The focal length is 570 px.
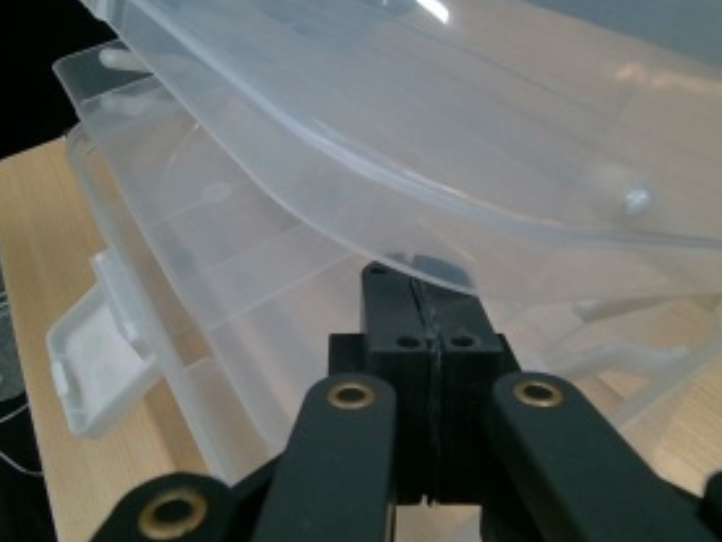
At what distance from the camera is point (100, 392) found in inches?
9.50

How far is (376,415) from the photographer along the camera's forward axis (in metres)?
0.067

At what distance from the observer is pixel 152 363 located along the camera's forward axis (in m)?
0.225

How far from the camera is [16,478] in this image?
353 mm

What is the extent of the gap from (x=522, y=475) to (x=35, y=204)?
0.512m

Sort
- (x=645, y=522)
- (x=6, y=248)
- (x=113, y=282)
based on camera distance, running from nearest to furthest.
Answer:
(x=645, y=522), (x=113, y=282), (x=6, y=248)

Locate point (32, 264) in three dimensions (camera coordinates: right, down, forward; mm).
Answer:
(-243, -5, 417)

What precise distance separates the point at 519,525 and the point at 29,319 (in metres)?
0.392

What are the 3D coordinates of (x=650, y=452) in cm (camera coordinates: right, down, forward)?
(13.4, 8.4, 26.2)

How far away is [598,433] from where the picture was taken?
0.204ft

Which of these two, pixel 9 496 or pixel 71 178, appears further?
pixel 71 178

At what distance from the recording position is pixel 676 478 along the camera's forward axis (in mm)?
253

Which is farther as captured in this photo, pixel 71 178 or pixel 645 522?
pixel 71 178

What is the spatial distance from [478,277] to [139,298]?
0.172 meters

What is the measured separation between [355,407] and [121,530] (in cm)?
2.8

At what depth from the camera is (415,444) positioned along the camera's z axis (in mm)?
82

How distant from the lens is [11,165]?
52.5cm

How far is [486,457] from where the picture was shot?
0.253 feet

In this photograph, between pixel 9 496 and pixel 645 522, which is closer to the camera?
pixel 645 522

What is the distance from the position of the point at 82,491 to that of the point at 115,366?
0.084m

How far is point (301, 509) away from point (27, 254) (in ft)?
1.479

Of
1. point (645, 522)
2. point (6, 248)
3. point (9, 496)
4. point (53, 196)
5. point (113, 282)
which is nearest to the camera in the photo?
point (645, 522)

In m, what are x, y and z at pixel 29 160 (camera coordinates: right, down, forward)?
(-0.311, -0.104, 0.527)
